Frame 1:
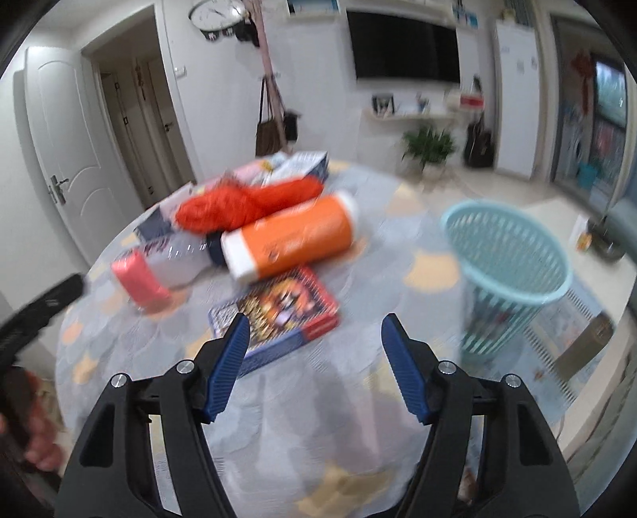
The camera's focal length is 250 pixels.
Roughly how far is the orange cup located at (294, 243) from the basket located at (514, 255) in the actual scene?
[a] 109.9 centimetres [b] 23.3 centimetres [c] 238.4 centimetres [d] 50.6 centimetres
[d]
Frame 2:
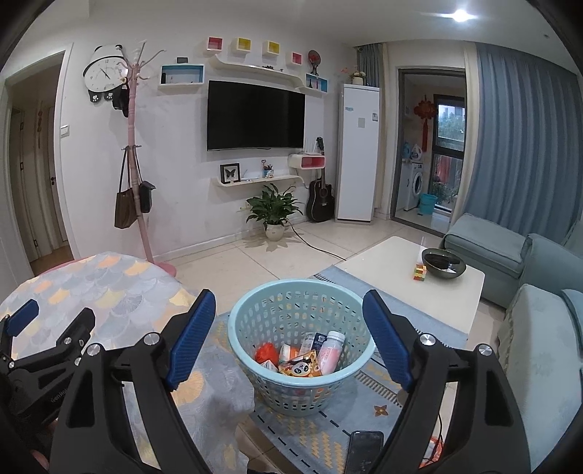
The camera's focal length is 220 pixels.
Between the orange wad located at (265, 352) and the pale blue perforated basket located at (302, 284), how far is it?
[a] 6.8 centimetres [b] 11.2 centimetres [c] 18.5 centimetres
[c]
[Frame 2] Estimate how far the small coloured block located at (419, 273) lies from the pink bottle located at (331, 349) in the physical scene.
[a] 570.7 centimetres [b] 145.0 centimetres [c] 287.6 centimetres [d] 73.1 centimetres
[d]
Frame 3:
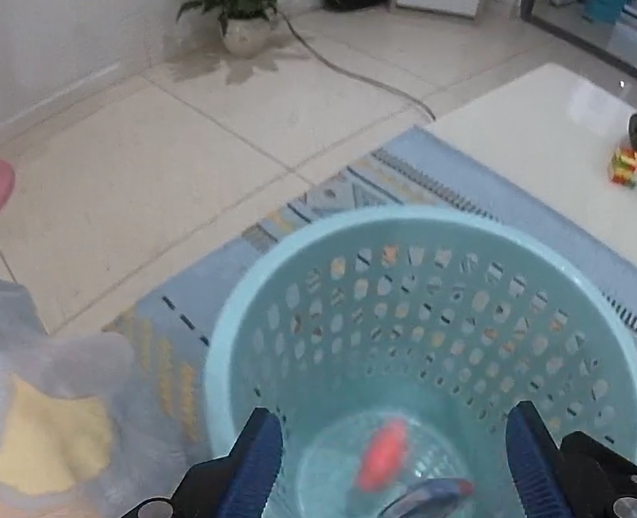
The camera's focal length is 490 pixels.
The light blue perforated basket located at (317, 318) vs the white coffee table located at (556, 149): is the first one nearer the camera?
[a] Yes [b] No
[a]
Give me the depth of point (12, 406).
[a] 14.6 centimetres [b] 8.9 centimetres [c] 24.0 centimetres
[a]
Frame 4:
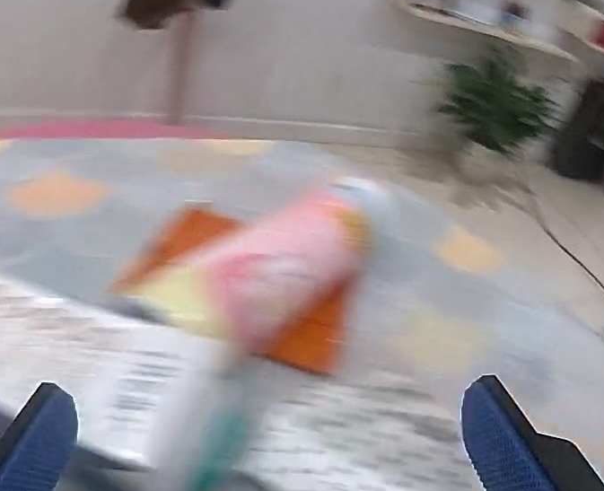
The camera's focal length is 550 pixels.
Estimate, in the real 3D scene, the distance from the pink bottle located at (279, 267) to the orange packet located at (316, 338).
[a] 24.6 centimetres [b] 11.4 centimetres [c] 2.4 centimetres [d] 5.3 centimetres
[d]
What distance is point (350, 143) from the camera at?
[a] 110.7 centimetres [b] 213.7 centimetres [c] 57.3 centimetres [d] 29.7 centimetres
[b]
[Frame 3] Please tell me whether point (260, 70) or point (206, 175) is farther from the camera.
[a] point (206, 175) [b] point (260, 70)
[b]
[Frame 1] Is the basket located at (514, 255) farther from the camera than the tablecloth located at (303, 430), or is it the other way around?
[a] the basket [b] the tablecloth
[a]
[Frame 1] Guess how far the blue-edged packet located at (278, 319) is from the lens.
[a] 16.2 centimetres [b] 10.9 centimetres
[a]
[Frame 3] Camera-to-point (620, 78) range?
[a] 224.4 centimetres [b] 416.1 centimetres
[a]
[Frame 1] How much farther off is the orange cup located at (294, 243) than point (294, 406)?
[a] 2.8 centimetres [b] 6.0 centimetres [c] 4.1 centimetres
[c]
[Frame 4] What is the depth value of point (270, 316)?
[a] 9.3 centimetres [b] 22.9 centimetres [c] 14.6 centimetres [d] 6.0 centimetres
[b]
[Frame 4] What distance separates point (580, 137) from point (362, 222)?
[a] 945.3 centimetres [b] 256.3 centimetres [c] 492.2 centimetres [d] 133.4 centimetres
[b]
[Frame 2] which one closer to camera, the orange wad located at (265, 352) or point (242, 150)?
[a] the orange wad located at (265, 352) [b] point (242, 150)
[a]
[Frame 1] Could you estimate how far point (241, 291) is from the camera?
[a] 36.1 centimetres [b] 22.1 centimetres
[b]
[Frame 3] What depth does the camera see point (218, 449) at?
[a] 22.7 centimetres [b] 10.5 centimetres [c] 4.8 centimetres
[a]
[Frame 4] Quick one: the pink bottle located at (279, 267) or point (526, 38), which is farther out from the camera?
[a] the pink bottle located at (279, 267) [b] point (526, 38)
[b]
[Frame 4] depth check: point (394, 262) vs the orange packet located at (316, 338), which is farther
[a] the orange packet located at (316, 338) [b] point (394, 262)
[b]
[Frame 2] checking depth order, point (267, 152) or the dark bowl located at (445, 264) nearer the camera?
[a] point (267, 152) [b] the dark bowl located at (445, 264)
[b]
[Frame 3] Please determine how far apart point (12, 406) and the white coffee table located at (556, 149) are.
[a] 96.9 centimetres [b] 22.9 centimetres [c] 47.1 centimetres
[a]
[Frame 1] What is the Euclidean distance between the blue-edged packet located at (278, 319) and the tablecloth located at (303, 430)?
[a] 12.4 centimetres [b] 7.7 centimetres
[b]
